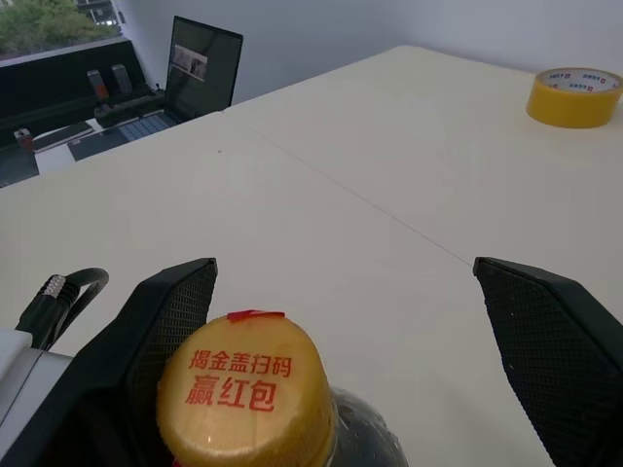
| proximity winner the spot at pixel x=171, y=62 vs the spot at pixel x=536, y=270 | the spot at pixel x=536, y=270 |
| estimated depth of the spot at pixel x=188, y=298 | 8.2 cm |
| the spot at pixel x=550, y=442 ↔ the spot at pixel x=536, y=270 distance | 3.4 cm |
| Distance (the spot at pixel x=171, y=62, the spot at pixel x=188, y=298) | 96.5 cm |
